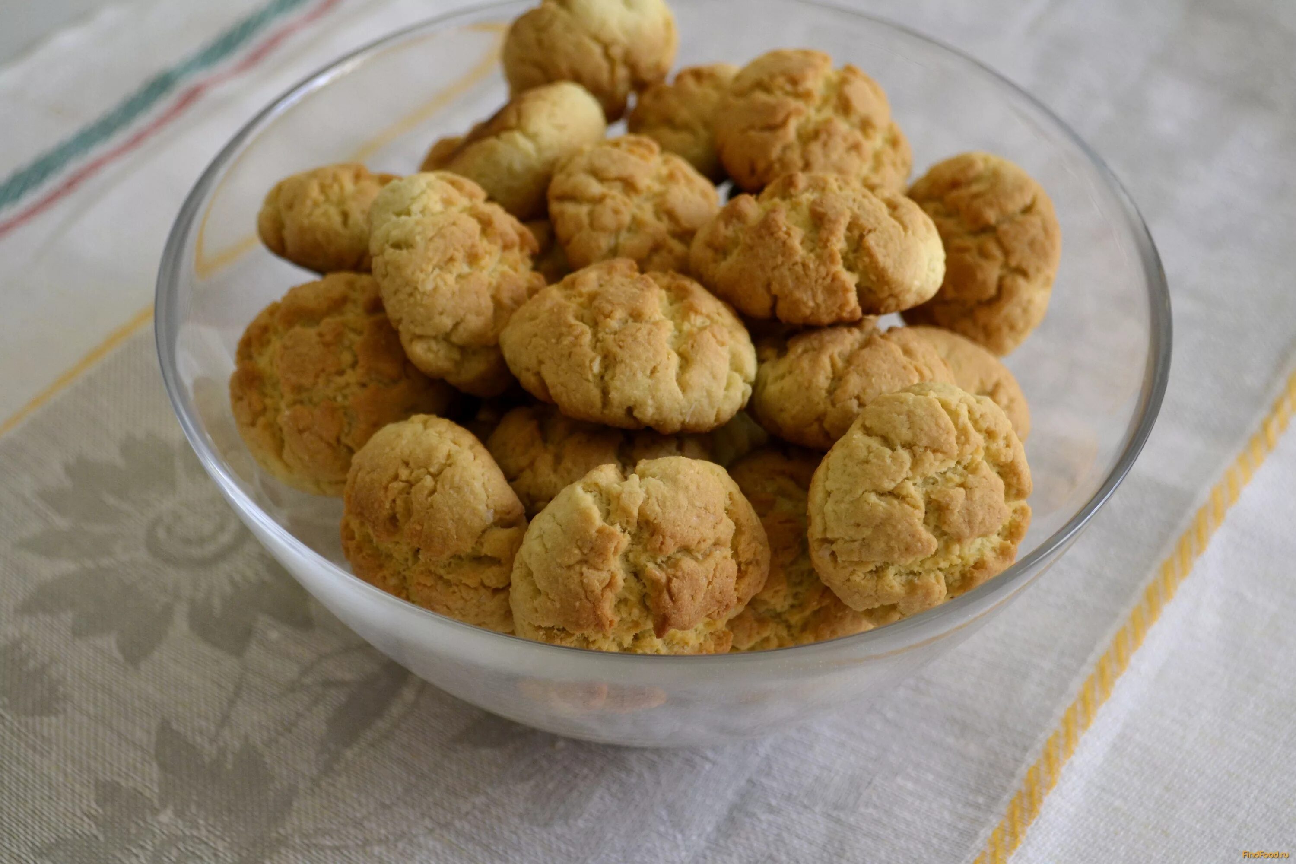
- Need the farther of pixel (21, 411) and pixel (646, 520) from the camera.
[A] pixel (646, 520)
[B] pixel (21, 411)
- [B] pixel (21, 411)
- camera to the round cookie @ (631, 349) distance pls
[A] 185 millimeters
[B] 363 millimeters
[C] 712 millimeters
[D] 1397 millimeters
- [B] 363 millimeters
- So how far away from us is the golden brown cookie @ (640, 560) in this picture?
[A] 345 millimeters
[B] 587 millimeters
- [A] 345 millimeters
